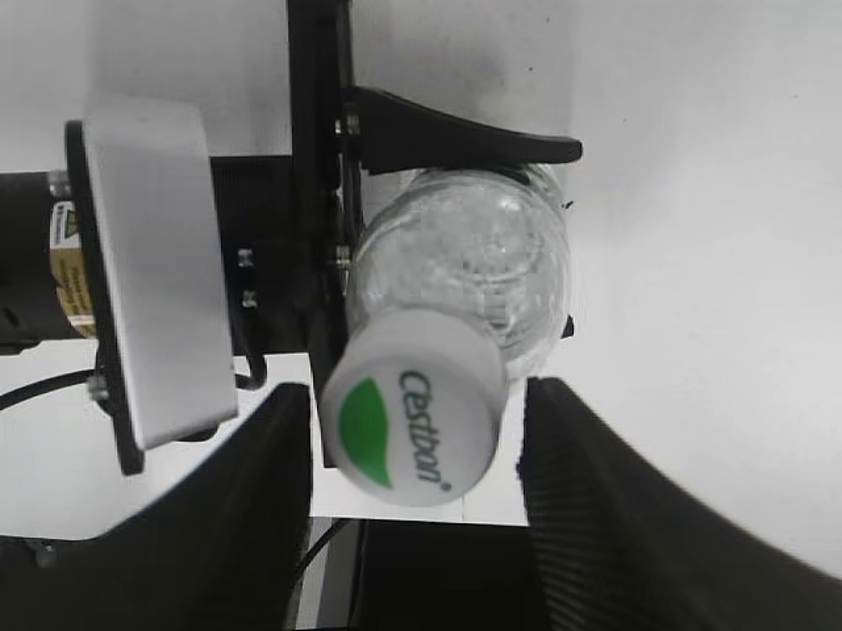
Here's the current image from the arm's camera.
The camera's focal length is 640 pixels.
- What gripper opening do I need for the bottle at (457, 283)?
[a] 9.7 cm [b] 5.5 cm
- b
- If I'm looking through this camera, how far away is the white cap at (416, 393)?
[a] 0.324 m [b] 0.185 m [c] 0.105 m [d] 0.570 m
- c
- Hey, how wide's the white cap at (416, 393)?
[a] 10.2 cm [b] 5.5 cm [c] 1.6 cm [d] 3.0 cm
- d
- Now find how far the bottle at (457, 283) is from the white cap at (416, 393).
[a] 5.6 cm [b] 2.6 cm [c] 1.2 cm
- a
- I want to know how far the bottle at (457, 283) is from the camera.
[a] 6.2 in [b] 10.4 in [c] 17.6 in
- a
